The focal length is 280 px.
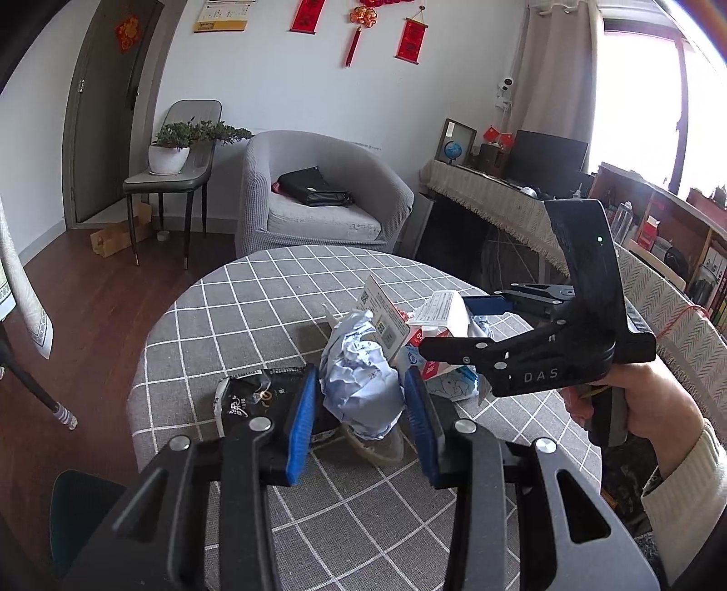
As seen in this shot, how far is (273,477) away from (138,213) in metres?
1.870

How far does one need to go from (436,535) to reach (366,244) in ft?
3.673

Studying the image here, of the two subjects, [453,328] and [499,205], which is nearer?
[453,328]

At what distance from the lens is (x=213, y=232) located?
1.523m

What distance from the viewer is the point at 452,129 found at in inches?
57.33

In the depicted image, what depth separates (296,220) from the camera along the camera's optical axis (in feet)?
3.287

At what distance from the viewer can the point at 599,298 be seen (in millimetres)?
111

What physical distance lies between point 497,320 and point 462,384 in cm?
19.4

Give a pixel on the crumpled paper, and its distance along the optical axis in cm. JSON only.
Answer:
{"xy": [359, 387], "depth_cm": 11.1}

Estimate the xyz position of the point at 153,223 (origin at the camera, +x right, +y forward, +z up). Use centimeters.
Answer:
(-128.3, 132.9, 48.2)

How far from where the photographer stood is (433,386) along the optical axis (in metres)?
0.208

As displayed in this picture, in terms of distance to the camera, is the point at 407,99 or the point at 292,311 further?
the point at 407,99

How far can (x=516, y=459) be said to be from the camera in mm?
61

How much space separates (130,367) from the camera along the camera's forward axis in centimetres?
64.3

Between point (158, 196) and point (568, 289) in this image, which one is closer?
point (568, 289)

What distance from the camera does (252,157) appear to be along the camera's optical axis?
2.851 feet

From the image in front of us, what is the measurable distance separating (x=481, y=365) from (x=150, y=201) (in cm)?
190.4

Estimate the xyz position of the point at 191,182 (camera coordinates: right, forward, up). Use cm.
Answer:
(-73.7, 97.1, 51.6)
